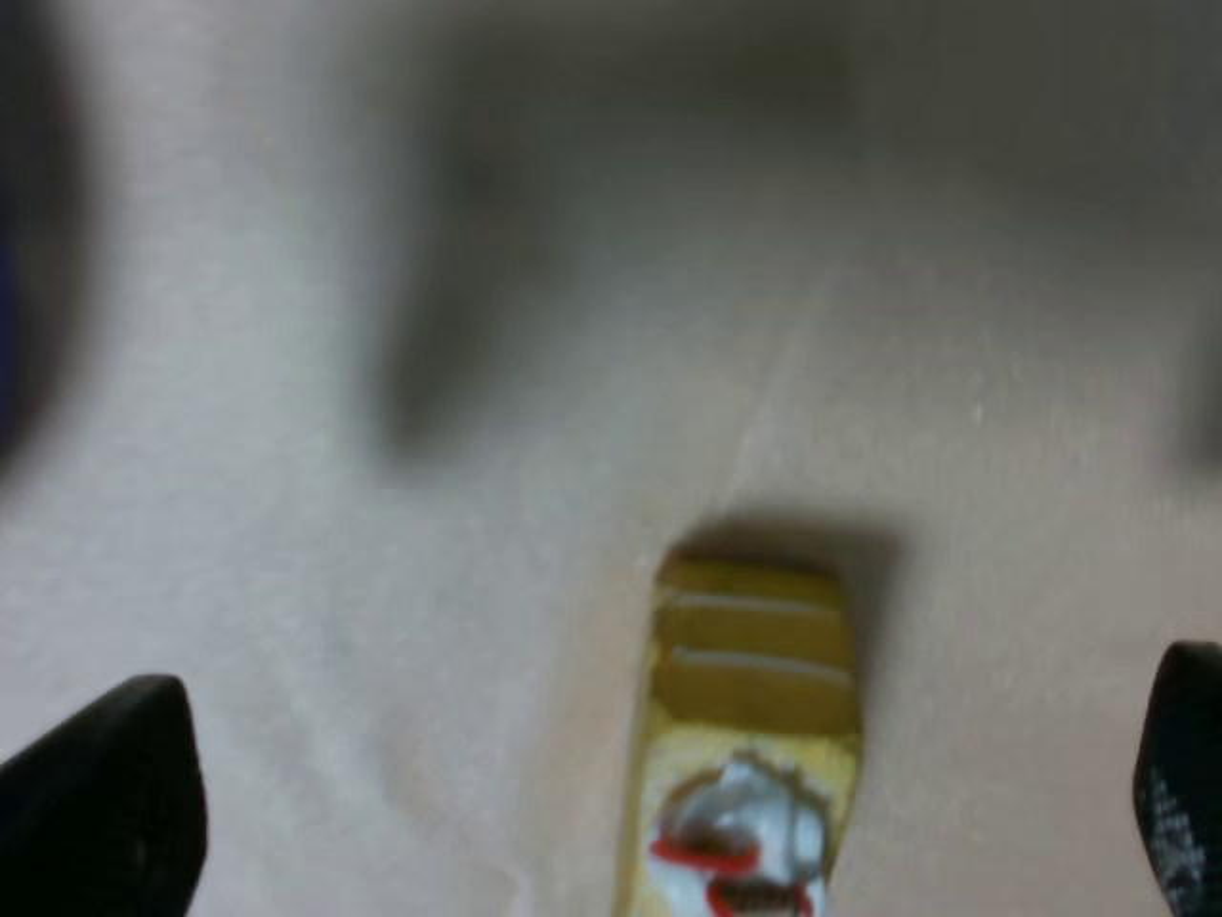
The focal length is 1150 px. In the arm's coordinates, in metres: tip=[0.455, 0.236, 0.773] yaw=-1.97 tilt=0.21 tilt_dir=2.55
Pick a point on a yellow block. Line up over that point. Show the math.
Yellow block: at (751, 671)
Where the gripper would land: (654, 632)
Error right in the image ≈ 0.012 m
Error up in the image ≈ -0.005 m
Image right, in the arm's axes = (cos(yaw), sin(yaw)) = (cos(-1.97), sin(-1.97)) = (-0.389, -0.921)
Image up, in the arm's axes = (-sin(yaw), cos(yaw)) = (0.921, -0.389)
Move = error right · image right + error up · image up = 0.012 · (-0.389, -0.921) + (-0.005) · (0.921, -0.389) = (-0.009, -0.009) m
Goal = tip + move = (0.455, 0.236) + (-0.009, -0.009) = (0.446, 0.227) m
Distance to move = √((-0.009)² + (-0.009)²) = 0.013 m
Lined up before the move (within 0.02 m)? 0.013 < 0.02, so yes
